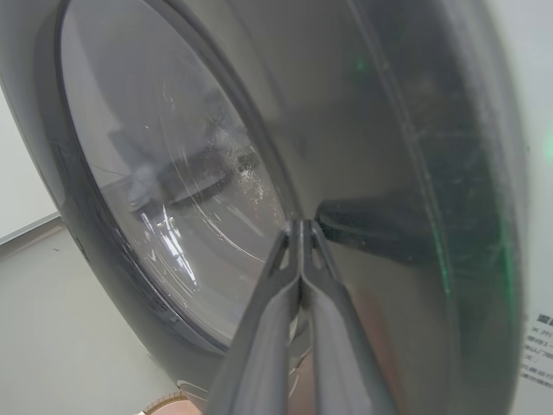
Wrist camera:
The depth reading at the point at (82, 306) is seventy-one centimetres.
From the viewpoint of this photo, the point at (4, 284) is seventy-eight centimetres away.
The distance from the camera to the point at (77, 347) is sixty-two centimetres.
